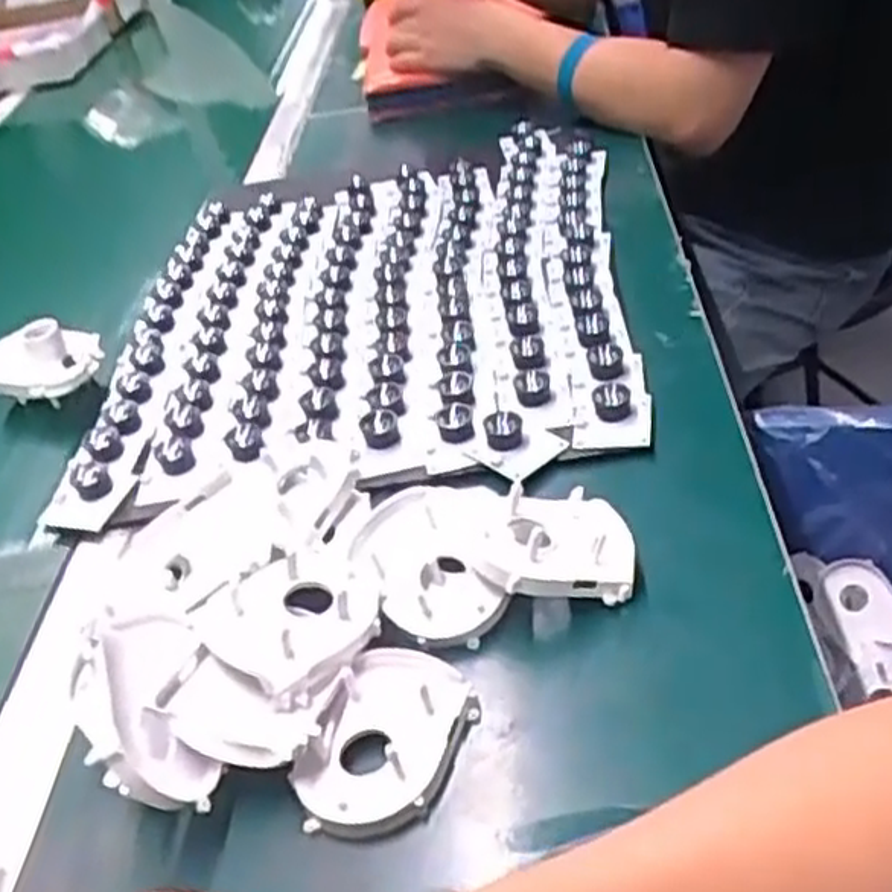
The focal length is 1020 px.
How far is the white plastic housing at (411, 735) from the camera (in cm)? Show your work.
Opposite edges: (438, 658), (332, 835)
True size ≈ 9.0 cm
Size in pixels = √((438 - 332)² + (835 - 658)²) = 206 px
Depth = focal length · true size / size in pixels = 1020 · 9.0 / 206 = 44.6 cm
